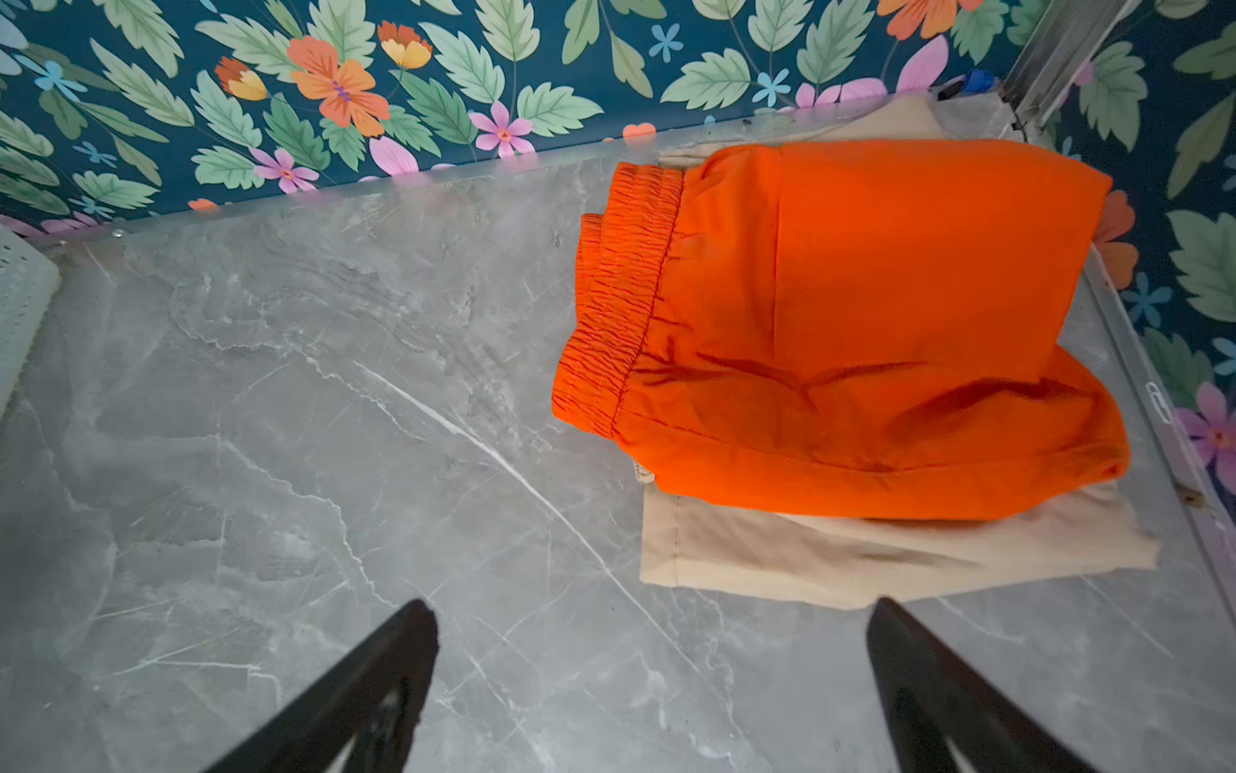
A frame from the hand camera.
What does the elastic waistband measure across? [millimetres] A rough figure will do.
54 mm.
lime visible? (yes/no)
No.
